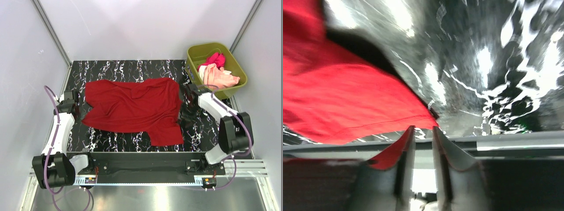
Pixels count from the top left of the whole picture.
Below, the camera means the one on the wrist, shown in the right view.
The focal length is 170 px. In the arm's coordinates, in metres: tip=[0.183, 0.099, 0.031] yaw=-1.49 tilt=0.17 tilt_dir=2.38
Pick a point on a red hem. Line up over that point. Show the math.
Red hem: pixel (393, 125)
Going straight down, the gripper lands at: (427, 102)
Offset right in the picture ≈ -0.040 m
Offset up in the picture ≈ -0.051 m
Picture right, in the arm's axes = (cos(yaw), sin(yaw)) = (cos(-1.49), sin(-1.49)) = (0.081, -0.997)
Picture up, in the arm's axes = (-sin(yaw), cos(yaw)) = (0.997, 0.081)
Move = offset right × picture right + offset up × picture up = -0.040 × (0.081, -0.997) + (-0.051) × (0.997, 0.081) = (-0.054, 0.036) m
Target = tip + move = (0.183, 0.099) + (-0.054, 0.036) = (0.129, 0.135) m
Length of the move = √((-0.054)² + 0.036²) = 0.065 m
Already lined up (within 0.02 m)? 0.065 ≥ 0.02, so no
